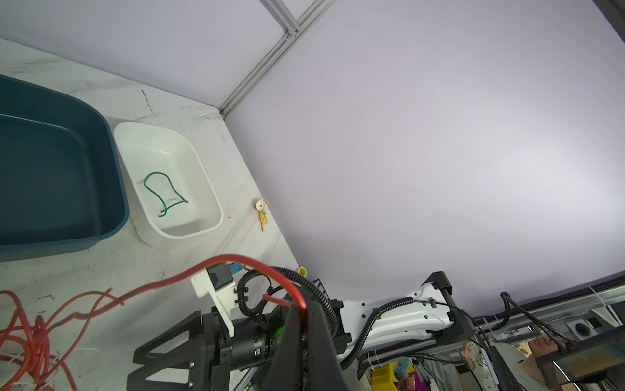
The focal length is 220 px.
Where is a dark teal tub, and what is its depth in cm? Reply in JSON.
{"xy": [63, 204], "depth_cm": 33.8}
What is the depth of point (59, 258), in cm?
30.9
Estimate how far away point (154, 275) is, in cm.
39.3
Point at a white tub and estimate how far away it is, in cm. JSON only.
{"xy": [153, 148], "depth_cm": 50.8}
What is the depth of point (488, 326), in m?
0.60
